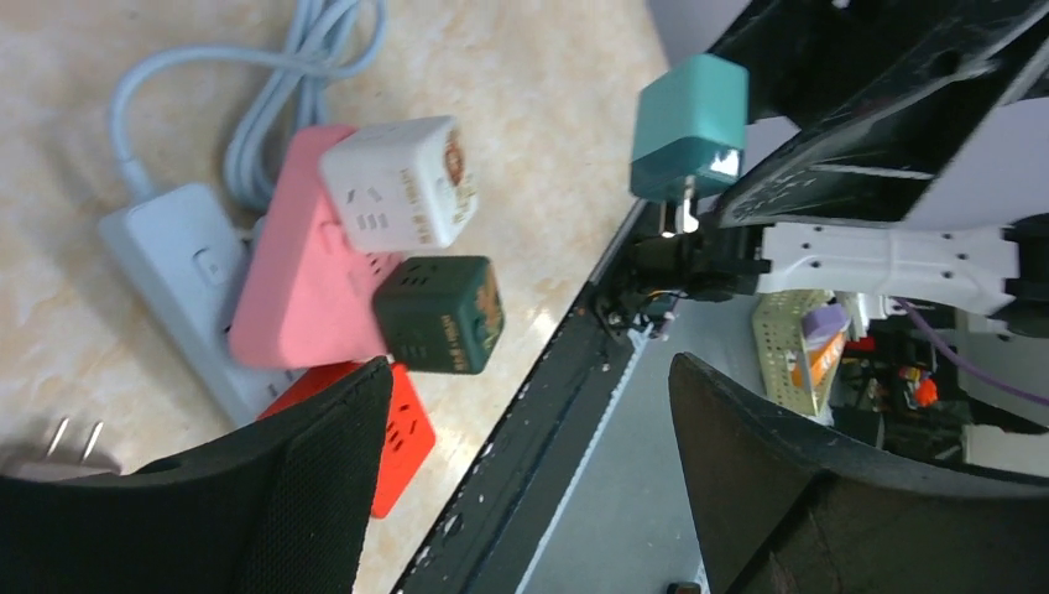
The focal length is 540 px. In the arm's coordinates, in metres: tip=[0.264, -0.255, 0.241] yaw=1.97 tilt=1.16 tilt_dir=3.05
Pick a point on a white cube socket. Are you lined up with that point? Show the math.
White cube socket: pixel (395, 170)
Going straight down, the gripper lands at: (297, 353)
Error right in the image: about 0.027 m
Error up in the image: about 0.086 m
Image right, in the arm's axes = (cos(yaw), sin(yaw)) = (cos(1.97), sin(1.97)) = (-0.389, 0.921)
Image up, in the arm's axes = (-sin(yaw), cos(yaw)) = (-0.921, -0.389)
Move = error right * image right + error up * image up = 0.027 * (-0.389, 0.921) + 0.086 * (-0.921, -0.389) = (-0.090, -0.009) m
New position = tip + move = (0.264, -0.255) + (-0.090, -0.009) = (0.174, -0.264) m
Length of the move = sqrt((-0.090)^2 + (-0.009)^2) = 0.090 m
Lined up (within 0.02 m)? 0.090 >= 0.02, so no
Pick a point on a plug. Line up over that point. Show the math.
Plug: pixel (303, 318)
Going straight down, the gripper lands at: (297, 353)
Error right in the image: about 0.004 m
Error up in the image: about 0.017 m
Image right, in the arm's axes = (cos(yaw), sin(yaw)) = (cos(1.97), sin(1.97)) = (-0.389, 0.921)
Image up, in the arm's axes = (-sin(yaw), cos(yaw)) = (-0.921, -0.389)
Move = error right * image right + error up * image up = 0.004 * (-0.389, 0.921) + 0.017 * (-0.921, -0.389) = (-0.017, -0.003) m
New position = tip + move = (0.264, -0.255) + (-0.017, -0.003) = (0.247, -0.258) m
Length of the move = sqrt((-0.017)^2 + (-0.003)^2) = 0.017 m
Lined up before moving (within 0.02 m)? 0.017 < 0.02, so yes
